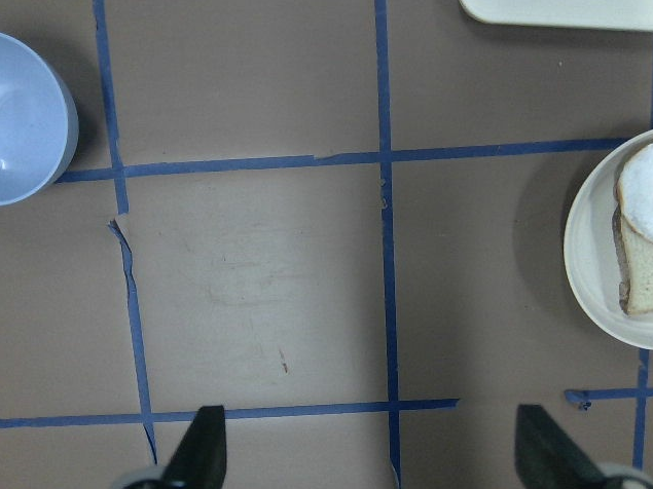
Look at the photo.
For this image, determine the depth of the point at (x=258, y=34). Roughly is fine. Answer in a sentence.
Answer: The depth at the point at (x=258, y=34) is 0.41 meters.
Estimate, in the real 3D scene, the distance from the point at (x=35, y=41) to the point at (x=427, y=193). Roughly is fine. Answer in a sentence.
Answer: Between the point at (x=35, y=41) and the point at (x=427, y=193), the distance is 0.37 meters.
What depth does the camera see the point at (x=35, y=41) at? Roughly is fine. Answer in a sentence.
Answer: The photo places the point at (x=35, y=41) at a depth of 0.41 meters.
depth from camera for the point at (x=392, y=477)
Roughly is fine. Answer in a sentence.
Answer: Measured from the camera, the point at (x=392, y=477) is 0.47 meters away.
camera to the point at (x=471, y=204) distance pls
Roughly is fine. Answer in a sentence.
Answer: The point at (x=471, y=204) is at a depth of 0.43 meters.
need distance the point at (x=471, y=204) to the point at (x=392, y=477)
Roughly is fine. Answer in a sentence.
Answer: The segment joining the point at (x=471, y=204) and the point at (x=392, y=477) has a length of 0.28 meters.
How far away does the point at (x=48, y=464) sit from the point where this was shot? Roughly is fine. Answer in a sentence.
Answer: The point at (x=48, y=464) has a depth from the camera of 0.47 meters.
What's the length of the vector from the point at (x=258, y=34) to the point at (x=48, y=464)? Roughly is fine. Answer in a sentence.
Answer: From the point at (x=258, y=34) to the point at (x=48, y=464) it is 0.46 meters.
